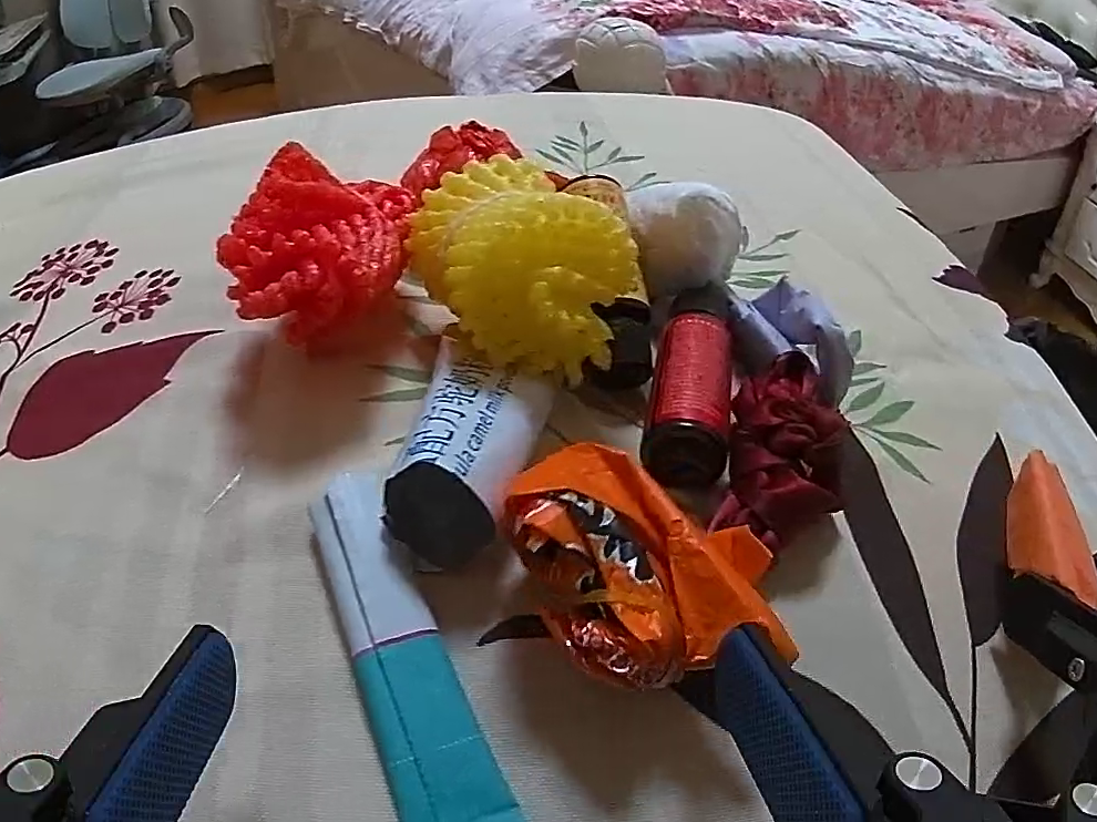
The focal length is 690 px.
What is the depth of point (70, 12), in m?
1.73
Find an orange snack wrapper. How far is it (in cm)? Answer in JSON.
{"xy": [644, 591], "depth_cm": 12.3}
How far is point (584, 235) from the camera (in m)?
0.17
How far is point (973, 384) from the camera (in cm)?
21.6
